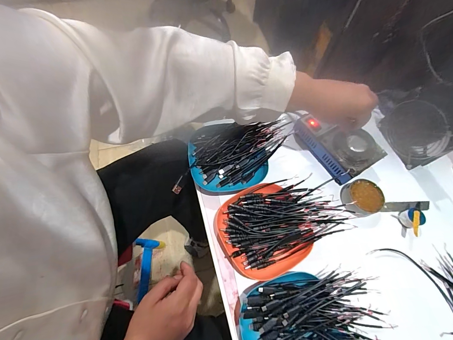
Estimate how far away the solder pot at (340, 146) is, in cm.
44.2
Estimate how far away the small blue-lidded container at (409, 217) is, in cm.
41.2
